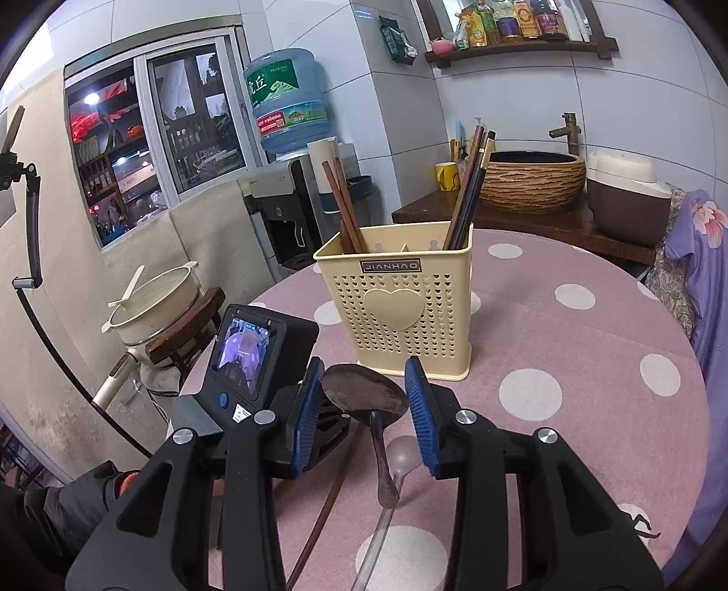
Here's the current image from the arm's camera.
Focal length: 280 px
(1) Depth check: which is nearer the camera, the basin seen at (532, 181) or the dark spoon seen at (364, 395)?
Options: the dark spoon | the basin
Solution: the dark spoon
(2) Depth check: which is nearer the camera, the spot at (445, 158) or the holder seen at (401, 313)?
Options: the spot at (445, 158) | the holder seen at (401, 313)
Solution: the holder seen at (401, 313)
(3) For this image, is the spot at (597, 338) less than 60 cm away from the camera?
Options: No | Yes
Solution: Yes
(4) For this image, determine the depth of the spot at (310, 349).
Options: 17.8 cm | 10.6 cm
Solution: 17.8 cm
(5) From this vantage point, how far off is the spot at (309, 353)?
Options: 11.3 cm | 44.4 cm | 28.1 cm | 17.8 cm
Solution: 17.8 cm
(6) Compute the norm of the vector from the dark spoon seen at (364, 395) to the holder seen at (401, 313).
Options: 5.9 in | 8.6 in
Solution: 5.9 in
